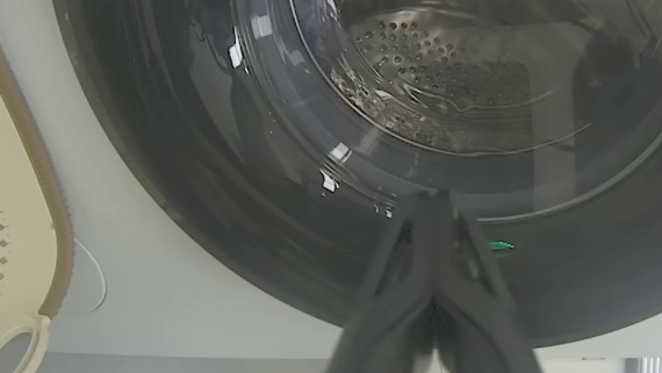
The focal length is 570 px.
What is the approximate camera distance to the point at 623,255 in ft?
1.183

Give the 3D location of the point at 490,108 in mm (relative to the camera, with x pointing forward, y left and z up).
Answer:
(368, -109, 52)

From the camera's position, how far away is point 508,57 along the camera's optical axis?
1.130 ft

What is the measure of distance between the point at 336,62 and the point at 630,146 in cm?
20.5

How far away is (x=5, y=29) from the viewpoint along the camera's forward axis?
428mm

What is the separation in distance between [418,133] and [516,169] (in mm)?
74

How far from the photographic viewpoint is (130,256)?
516 millimetres

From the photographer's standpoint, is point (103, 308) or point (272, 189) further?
point (103, 308)

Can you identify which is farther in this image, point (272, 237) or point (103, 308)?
point (103, 308)

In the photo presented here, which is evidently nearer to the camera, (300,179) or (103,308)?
(300,179)

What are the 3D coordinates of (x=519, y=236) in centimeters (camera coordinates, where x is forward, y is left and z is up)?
(38.7, -13.5, -3.7)

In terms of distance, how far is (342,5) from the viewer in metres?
0.361

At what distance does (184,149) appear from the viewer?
0.399 meters

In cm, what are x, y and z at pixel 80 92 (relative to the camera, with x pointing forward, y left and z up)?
(44.1, 17.4, 6.8)

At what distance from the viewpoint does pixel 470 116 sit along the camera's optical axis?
1.235ft

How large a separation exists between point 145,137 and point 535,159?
0.261 metres

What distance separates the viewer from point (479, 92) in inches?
14.35

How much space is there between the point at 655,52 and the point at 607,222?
12.0 cm

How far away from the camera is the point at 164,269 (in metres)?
0.515

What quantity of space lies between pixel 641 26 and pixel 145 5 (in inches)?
11.75

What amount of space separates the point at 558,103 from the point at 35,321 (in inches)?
16.00
